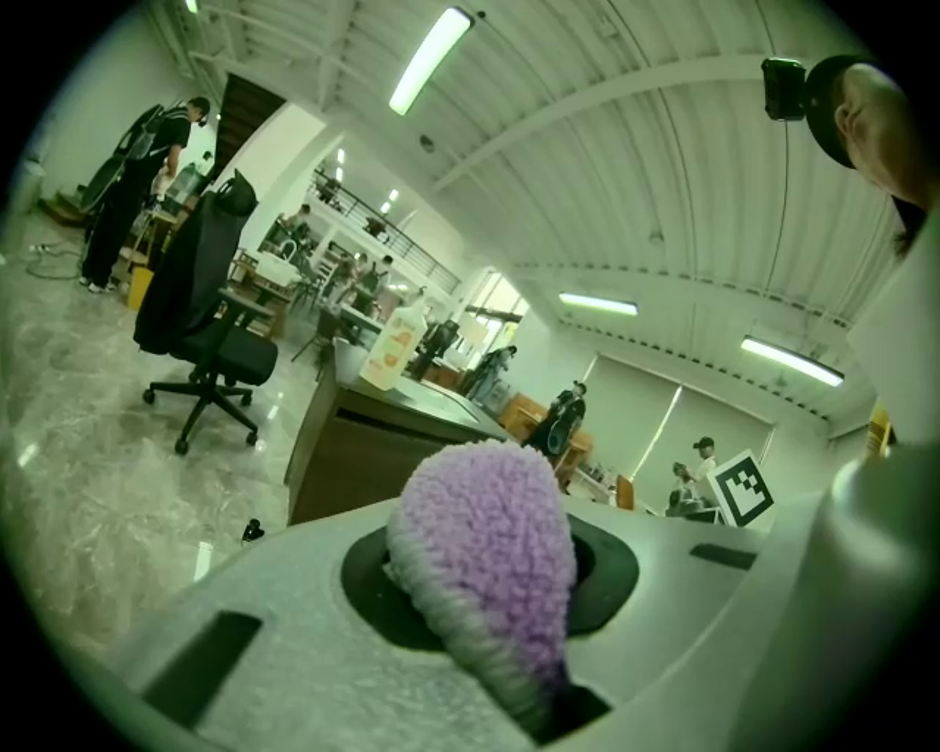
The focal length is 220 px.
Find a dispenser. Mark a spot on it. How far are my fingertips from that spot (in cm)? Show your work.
Where the fingertips would meet: pixel (493, 478), depth ≈ 11.0 cm
Dispenser: pixel (388, 348), depth ≈ 59.7 cm
Forward = object depth − fingertip depth = 59.7 − 11.0 = 48.7 cm
Right of the fingertips ≈ -25.8 cm
Down from the fingertips ≈ -13.1 cm
Distance = √(forward² + right² + down²) = √(48.7² + (-25.8)² + (-13.1)²) = 56.6 cm
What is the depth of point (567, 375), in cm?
476.4
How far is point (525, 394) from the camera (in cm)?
529.1
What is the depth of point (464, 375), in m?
5.104
